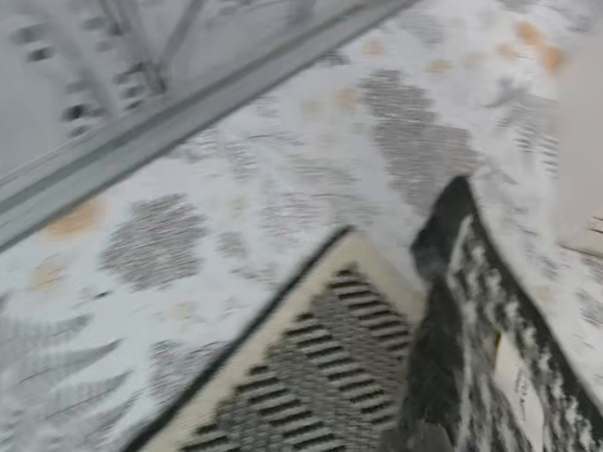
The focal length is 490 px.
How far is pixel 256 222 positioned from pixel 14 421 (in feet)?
0.532

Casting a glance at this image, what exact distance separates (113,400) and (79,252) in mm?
87

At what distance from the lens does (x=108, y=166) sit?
372 millimetres

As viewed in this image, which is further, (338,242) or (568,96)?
(568,96)

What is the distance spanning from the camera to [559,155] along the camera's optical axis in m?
0.395

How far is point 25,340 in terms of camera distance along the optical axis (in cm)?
32.5

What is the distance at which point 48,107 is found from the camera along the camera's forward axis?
37.0 centimetres

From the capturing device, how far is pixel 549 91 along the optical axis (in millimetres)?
427

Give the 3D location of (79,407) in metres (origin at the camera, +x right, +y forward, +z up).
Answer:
(-0.118, 0.317, -0.092)

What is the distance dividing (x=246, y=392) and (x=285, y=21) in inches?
11.36

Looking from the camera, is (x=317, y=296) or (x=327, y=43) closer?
(x=317, y=296)

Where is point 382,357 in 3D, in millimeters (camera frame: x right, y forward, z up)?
(58, 338, -82)

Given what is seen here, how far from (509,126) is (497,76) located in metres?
0.051

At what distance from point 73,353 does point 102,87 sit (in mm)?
172

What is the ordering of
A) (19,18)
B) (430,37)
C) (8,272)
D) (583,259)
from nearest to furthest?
(19,18), (8,272), (583,259), (430,37)

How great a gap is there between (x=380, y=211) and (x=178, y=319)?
152 mm

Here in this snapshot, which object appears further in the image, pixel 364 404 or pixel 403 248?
pixel 403 248

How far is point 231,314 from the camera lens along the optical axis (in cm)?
33.8

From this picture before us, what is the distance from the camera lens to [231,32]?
16.09 inches

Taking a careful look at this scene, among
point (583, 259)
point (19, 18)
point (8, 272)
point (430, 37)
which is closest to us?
point (19, 18)

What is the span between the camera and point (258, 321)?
1.109ft

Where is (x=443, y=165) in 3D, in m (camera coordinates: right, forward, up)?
(0.119, 0.387, 0.047)

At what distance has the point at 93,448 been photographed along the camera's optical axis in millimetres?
311
